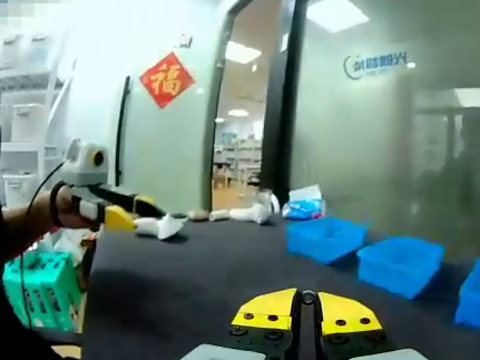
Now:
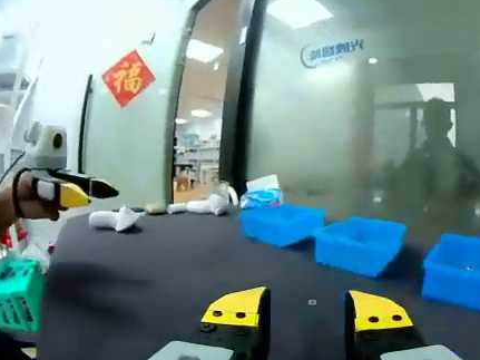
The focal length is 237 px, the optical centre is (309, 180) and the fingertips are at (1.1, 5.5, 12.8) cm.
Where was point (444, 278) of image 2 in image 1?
[477, 304]
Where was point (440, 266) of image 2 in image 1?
[474, 293]
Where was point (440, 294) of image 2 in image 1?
[471, 319]
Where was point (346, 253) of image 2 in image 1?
[388, 274]
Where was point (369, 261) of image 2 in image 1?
[407, 282]
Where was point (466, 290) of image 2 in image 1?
out of view
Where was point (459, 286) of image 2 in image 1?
out of view
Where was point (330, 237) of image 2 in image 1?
[372, 258]
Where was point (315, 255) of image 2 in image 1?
[358, 275]
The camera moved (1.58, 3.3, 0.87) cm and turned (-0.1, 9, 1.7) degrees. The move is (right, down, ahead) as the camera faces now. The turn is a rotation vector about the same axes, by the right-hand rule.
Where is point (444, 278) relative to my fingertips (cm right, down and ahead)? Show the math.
Same point in image 1: (477, 304)
Lens distortion: too large to triangulate
Estimated depth ≈ 23.3 cm
Right of the camera ≈ 16.3 cm
Down from the camera ≈ 11.7 cm
From the fingertips = (right, down, depth) − fingertips = (16.3, 11.7, 23.3) − (1.1, 5.5, 12.8) = (15.2, 6.2, 10.5) cm
Between the fingers? no
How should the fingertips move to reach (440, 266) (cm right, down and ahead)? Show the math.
Same point in image 1: (474, 293)
Lens distortion: too large to triangulate
Estimated depth ≈ 23.8 cm
Right of the camera ≈ 15.7 cm
Down from the camera ≈ 10.3 cm
From the fingertips = (right, down, depth) − fingertips = (15.7, 10.3, 23.8) − (1.1, 5.5, 12.8) = (14.6, 4.8, 11.0) cm
Between the fingers? no
